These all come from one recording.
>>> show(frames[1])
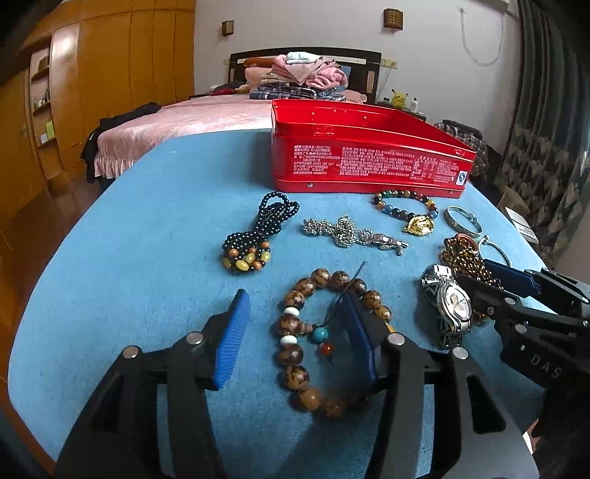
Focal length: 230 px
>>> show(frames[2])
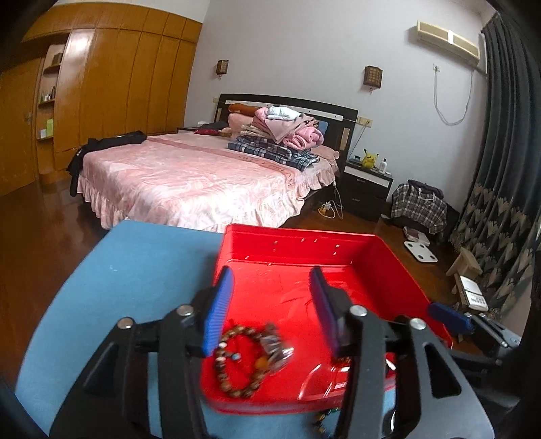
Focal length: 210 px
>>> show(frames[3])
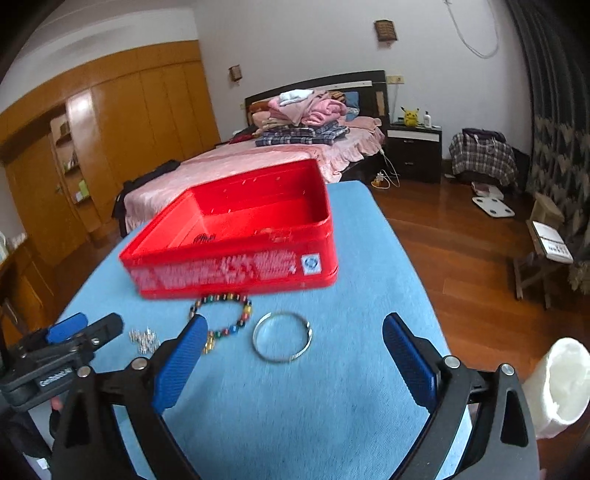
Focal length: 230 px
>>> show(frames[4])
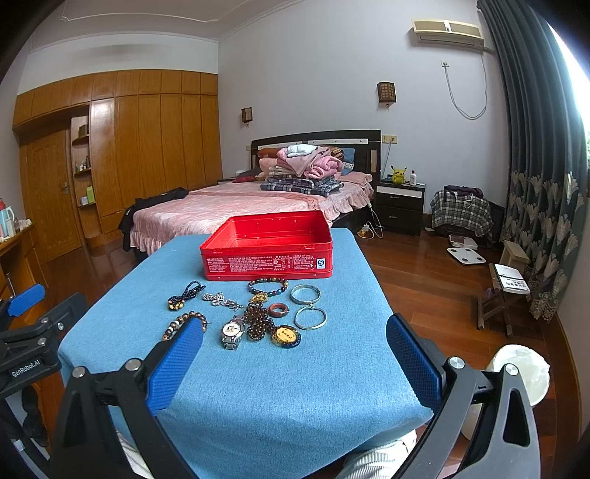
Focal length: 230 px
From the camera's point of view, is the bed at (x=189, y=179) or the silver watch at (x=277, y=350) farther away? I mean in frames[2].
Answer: The bed is farther.
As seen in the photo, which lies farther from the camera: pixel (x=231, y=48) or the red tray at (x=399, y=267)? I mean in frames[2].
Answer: I think pixel (x=231, y=48).
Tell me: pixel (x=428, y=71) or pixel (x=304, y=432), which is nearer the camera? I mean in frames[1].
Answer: The closer one is pixel (x=304, y=432).
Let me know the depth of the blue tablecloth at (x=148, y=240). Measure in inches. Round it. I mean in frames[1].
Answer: 6 inches, roughly.
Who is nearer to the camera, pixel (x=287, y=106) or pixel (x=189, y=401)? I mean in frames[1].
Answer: Pixel (x=189, y=401) is nearer.
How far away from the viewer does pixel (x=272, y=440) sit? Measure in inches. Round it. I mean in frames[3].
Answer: Depth: 4 inches.
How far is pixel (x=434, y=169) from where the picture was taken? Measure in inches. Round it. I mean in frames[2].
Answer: About 66 inches from the camera.
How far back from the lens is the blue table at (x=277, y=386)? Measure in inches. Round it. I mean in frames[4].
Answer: It's 8 inches away.
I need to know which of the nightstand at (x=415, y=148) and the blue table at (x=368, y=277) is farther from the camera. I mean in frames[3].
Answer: That would be the nightstand.
